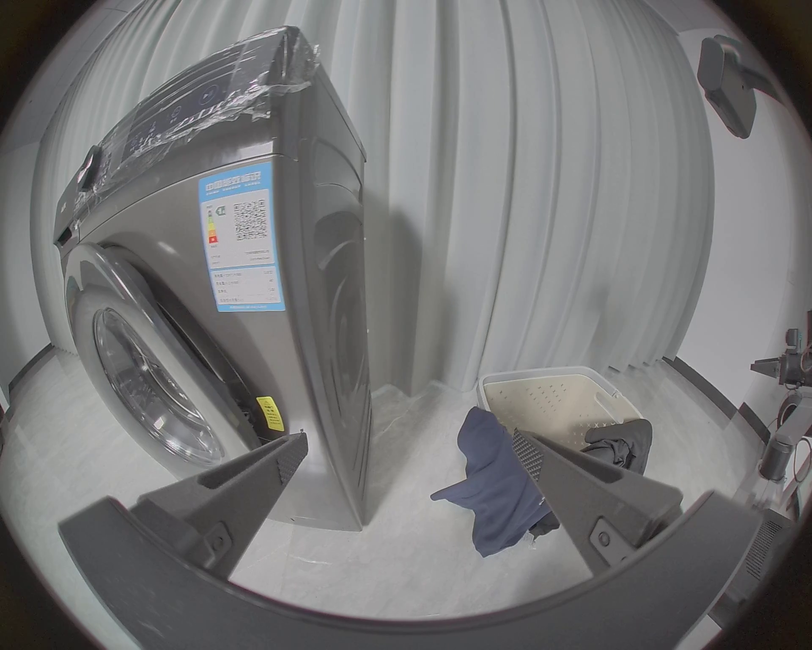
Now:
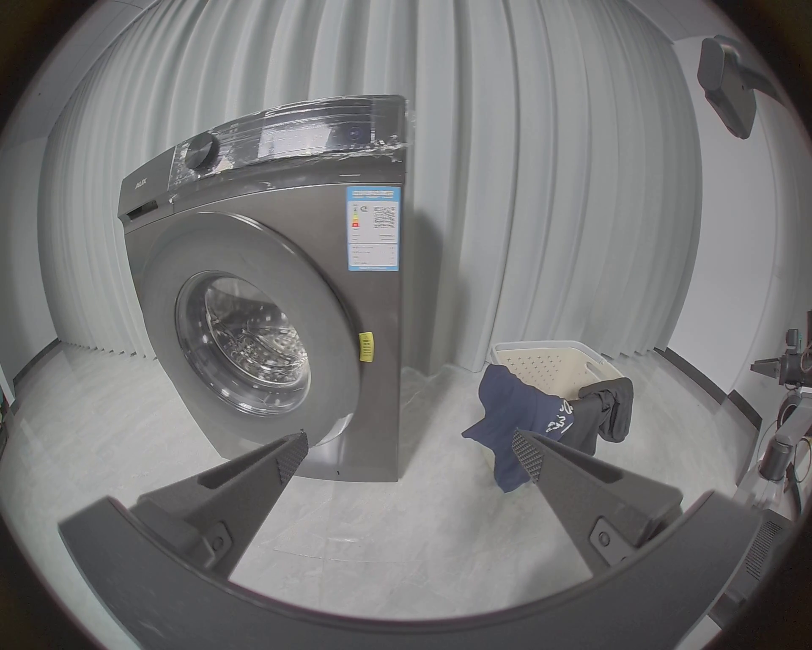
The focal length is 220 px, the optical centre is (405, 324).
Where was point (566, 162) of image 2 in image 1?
[573, 149]
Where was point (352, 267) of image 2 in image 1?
[221, 306]
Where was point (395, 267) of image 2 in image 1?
[277, 304]
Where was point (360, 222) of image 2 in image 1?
[219, 234]
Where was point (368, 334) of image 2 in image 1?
[268, 399]
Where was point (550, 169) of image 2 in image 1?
[554, 155]
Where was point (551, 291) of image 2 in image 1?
[555, 301]
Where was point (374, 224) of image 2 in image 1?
[237, 234]
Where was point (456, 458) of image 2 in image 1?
[434, 503]
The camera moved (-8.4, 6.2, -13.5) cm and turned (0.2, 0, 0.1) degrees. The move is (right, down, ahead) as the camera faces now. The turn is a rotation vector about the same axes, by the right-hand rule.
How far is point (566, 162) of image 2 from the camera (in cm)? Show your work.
Match in image 1: (573, 149)
Lens distortion: too large to triangulate
Estimated depth ~ 67.6 cm
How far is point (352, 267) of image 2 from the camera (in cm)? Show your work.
Match in image 1: (221, 306)
Lens distortion: too large to triangulate
Estimated depth ~ 28.9 cm
